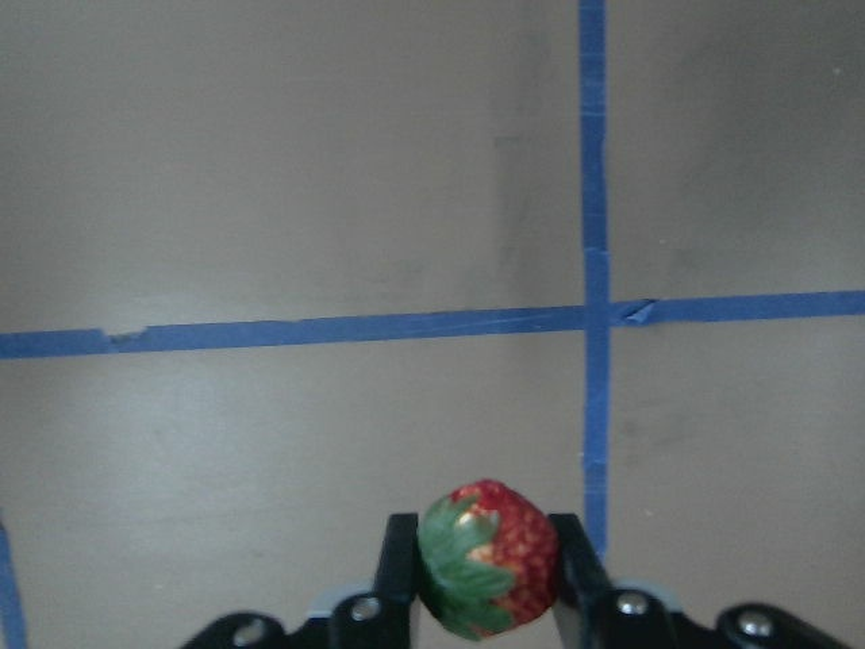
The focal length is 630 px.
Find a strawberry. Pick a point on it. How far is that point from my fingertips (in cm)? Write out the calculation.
Where the fingertips would meet: pixel (482, 552), depth ≈ 16.0 cm
Strawberry: pixel (488, 544), depth ≈ 12.7 cm
Ahead = object depth - fingertip depth = 12.7 - 16.0 = -3.3 cm
Right of the fingertips ≈ -0.1 cm
Down from the fingertips ≈ -1.4 cm
Distance = sqrt(ahead^2 + right^2 + down^2) = sqrt((-3.3)^2 + (-0.1)^2 + (-1.4)^2) = 3.6 cm
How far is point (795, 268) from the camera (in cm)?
25.0
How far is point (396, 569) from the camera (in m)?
0.13
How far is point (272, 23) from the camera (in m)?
0.22
